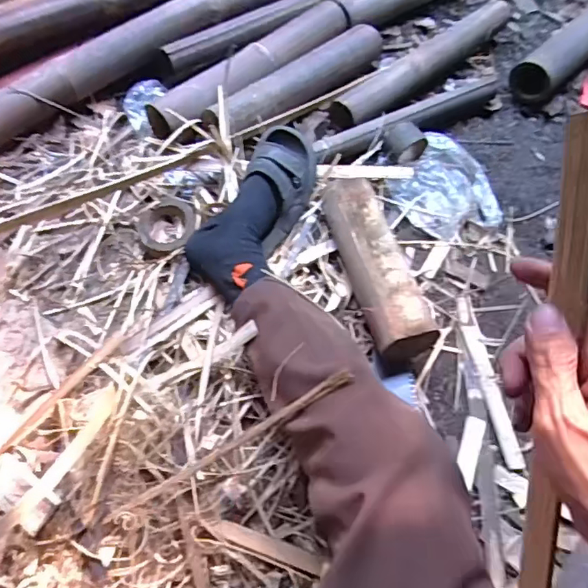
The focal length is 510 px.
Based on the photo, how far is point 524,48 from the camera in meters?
1.09

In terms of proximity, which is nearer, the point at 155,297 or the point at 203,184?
the point at 155,297

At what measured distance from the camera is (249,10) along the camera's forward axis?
1.01 meters

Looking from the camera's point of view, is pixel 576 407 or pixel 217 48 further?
pixel 217 48

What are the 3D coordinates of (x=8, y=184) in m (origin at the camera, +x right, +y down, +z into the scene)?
(-0.459, -0.177, 0.828)

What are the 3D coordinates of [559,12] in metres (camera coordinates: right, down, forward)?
(0.605, -0.641, 1.171)

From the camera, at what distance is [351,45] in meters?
0.95

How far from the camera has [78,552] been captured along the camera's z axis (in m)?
0.56

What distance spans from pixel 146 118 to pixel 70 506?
0.63m

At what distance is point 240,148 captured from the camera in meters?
0.83

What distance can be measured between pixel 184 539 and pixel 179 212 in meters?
0.47

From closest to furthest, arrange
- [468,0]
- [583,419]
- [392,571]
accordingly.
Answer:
[583,419]
[392,571]
[468,0]

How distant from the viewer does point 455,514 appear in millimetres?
419

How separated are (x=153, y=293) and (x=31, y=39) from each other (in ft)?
1.63

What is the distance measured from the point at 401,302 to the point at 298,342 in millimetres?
181

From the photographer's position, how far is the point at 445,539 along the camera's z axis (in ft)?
1.34

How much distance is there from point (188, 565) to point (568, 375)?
497 millimetres

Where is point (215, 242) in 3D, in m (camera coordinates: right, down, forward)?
(-0.108, -0.070, 0.703)

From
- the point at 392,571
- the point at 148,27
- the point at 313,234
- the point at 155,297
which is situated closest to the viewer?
the point at 392,571

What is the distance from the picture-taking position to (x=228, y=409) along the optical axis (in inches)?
25.82

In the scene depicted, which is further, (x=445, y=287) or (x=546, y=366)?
(x=445, y=287)

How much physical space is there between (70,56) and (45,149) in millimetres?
163

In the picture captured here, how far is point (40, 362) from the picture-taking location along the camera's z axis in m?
0.64
